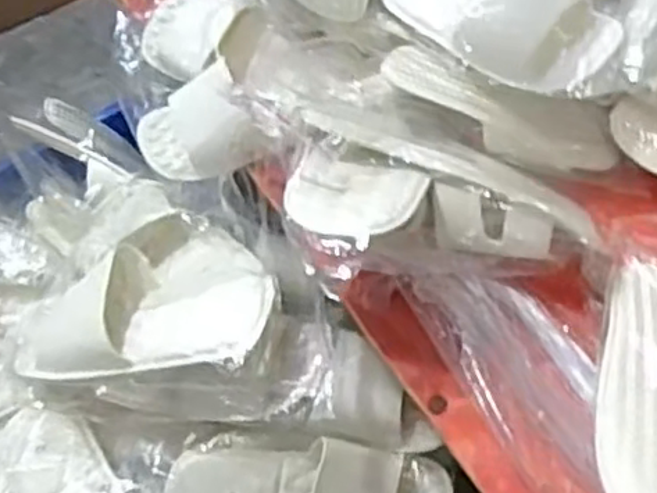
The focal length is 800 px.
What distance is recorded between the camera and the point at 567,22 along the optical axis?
0.648 metres

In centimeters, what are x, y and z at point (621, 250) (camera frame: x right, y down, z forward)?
(23.4, 0.4, 62.0)

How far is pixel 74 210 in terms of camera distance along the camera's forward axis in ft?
3.090

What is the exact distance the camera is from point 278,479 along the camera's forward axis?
2.297ft

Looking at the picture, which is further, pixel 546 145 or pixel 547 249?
pixel 546 145

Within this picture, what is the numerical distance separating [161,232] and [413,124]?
1.028 ft

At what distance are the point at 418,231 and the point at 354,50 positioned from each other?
24.0 centimetres

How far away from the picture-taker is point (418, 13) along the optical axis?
2.436 ft

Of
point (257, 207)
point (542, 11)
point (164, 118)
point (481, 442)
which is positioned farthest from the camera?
point (164, 118)

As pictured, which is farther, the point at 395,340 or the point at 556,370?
the point at 395,340

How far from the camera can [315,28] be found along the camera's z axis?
30.73 inches

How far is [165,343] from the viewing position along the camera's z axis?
28.08 inches

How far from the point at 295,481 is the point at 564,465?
0.240 m

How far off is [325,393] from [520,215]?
21.6 cm

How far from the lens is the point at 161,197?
843 millimetres

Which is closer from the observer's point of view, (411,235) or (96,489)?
(411,235)

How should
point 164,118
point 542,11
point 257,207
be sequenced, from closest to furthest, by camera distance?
point 542,11
point 257,207
point 164,118

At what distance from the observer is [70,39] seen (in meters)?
1.947

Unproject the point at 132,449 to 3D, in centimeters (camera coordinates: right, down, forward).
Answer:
(-16.8, 17.6, 73.1)

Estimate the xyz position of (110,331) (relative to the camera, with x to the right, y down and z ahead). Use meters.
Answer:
(-0.184, 0.071, 0.714)

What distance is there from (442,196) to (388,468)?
22.9 cm

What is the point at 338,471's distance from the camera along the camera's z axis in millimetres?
662

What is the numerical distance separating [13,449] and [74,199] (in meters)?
0.299
